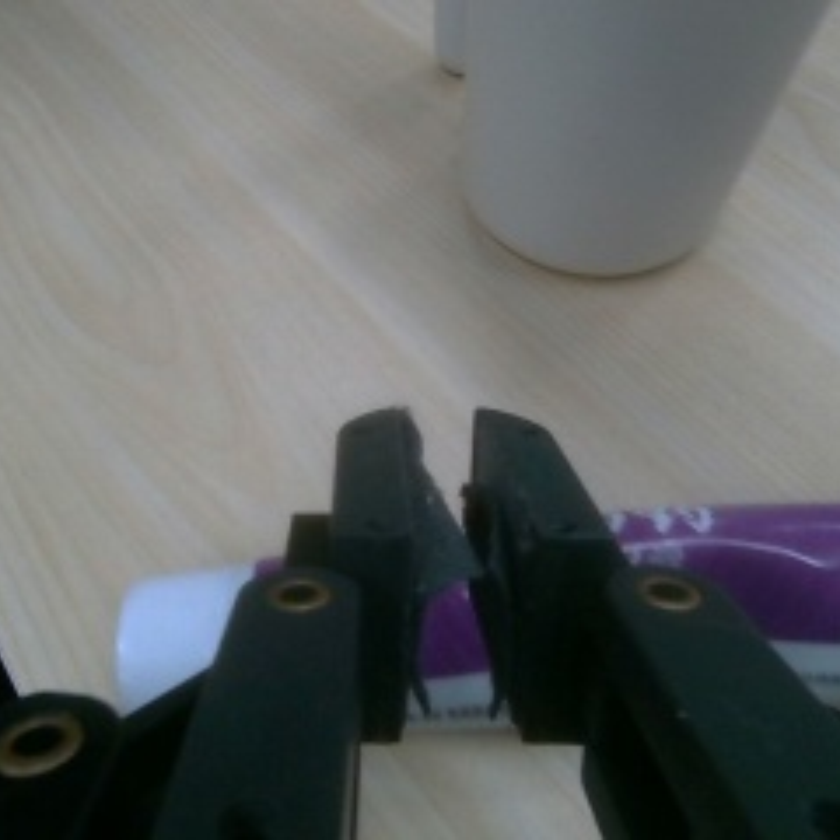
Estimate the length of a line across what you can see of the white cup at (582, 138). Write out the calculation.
Real span ≈ 6.4 cm
Edges: (467, 138), (757, 138)
Span in pixels = 757 - 467 = 290 px
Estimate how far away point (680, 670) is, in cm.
6.1
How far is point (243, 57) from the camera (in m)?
0.251
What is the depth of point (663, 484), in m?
0.167
